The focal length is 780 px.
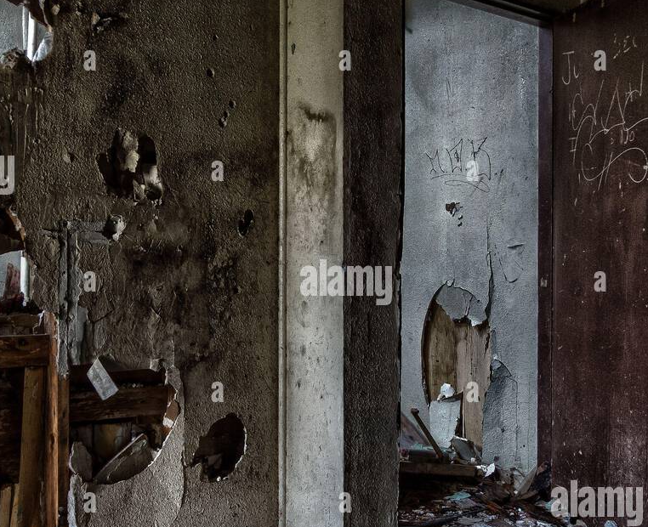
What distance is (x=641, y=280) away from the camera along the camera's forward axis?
126 inches

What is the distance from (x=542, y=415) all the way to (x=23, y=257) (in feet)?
9.07

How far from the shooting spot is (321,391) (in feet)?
10.5

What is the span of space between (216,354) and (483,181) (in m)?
2.20

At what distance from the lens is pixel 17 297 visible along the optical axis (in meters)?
2.82

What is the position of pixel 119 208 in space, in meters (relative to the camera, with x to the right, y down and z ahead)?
(-0.76, -0.20, 2.94)

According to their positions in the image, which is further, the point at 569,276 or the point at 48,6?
the point at 569,276

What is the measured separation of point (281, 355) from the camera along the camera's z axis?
3361mm

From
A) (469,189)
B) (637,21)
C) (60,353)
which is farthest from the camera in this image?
(469,189)

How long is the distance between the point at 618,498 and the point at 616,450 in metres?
0.20

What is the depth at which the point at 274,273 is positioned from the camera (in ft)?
11.1

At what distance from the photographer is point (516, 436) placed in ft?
14.4

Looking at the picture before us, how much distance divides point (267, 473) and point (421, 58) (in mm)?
3116

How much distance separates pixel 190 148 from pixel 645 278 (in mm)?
1918

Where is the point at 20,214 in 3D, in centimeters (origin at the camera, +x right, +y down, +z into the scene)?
(-104, -16, 273)

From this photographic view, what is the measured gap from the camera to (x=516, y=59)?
4.47 meters

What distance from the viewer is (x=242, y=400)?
3242 mm

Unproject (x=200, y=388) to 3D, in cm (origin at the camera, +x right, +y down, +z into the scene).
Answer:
(-50, 51, 312)

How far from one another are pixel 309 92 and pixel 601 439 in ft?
6.56

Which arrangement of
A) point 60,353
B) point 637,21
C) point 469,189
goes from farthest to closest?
point 469,189 > point 637,21 > point 60,353

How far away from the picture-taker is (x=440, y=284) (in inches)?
197

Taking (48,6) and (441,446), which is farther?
(441,446)

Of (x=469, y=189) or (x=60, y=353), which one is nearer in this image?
(x=60, y=353)
